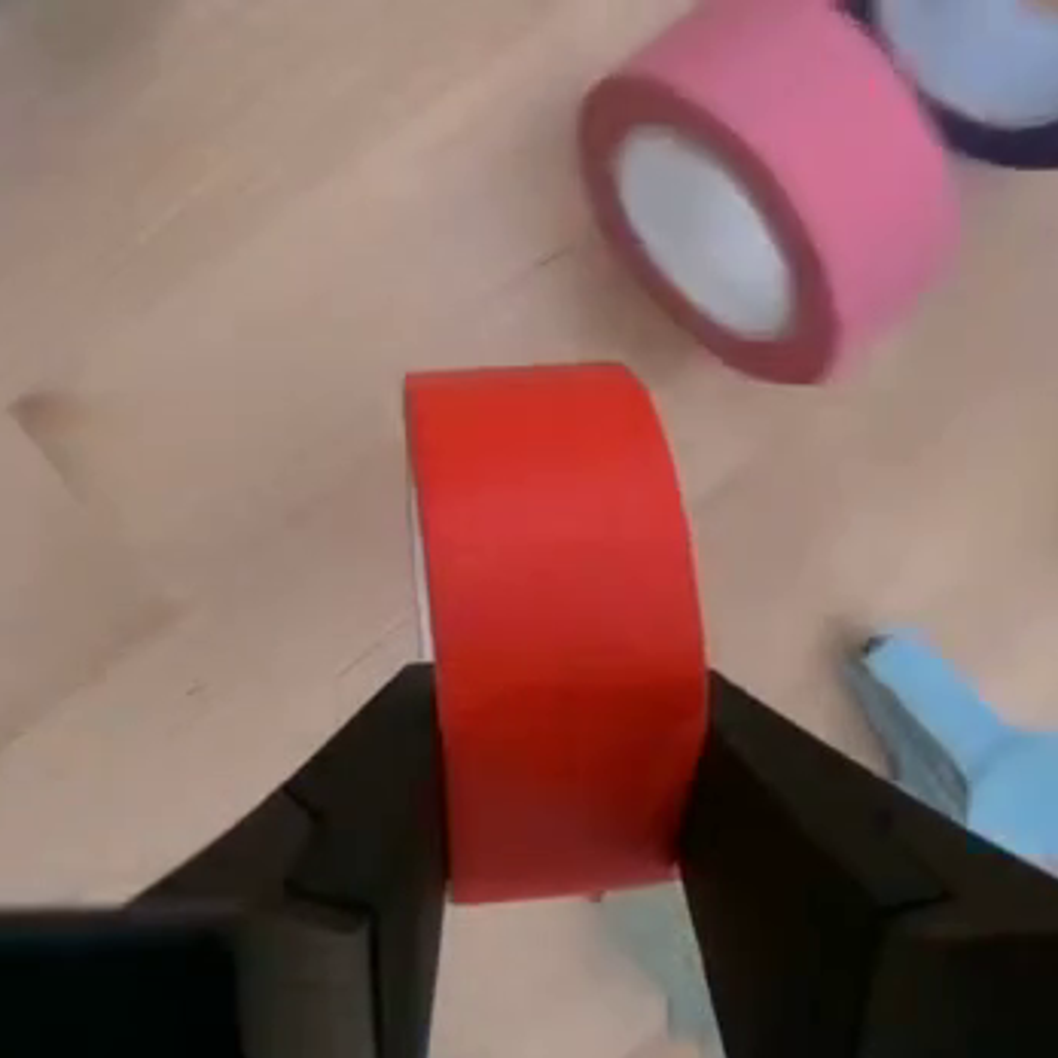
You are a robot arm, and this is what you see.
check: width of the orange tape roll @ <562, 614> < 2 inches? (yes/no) Yes
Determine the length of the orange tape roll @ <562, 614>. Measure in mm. Around 54 millimeters long.
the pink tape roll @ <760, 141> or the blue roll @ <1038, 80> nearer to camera The pink tape roll is closer to the camera.
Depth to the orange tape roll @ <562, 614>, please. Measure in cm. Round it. Close to 9 centimeters.
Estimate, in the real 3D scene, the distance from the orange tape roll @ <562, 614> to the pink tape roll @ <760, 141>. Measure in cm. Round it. My estimate is 8 centimeters.
